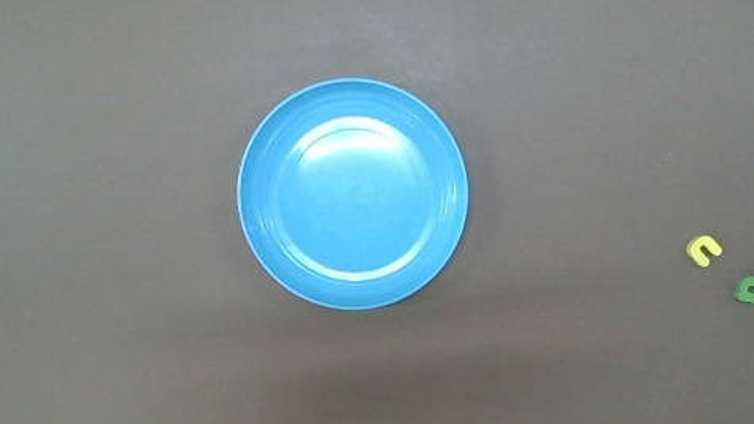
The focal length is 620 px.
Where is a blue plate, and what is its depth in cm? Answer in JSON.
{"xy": [353, 180], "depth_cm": 54.1}
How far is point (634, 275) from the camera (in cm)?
54.9
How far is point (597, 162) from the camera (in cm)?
53.7
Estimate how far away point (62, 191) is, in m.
0.557
